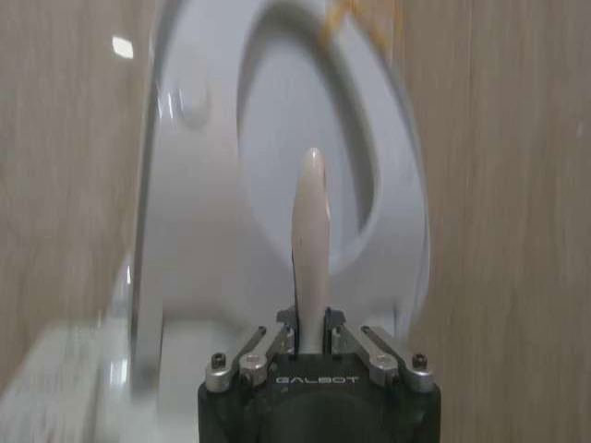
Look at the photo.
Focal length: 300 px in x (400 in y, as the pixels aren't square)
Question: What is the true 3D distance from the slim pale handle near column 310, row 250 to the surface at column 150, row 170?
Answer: 187 millimeters.

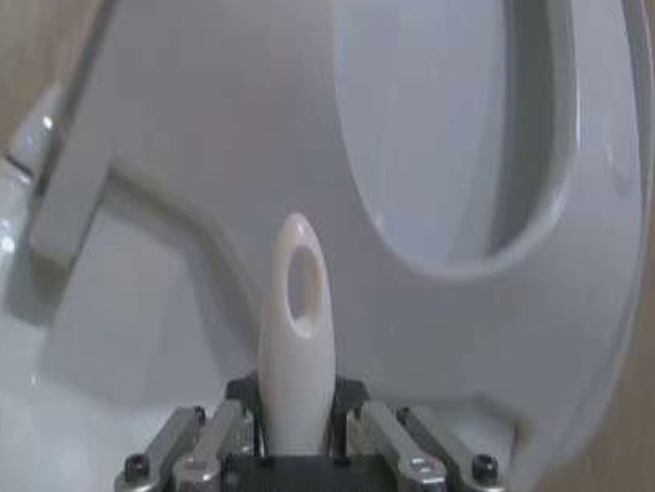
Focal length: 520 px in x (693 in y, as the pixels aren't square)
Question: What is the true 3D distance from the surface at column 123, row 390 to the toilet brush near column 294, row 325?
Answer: 132 millimeters.

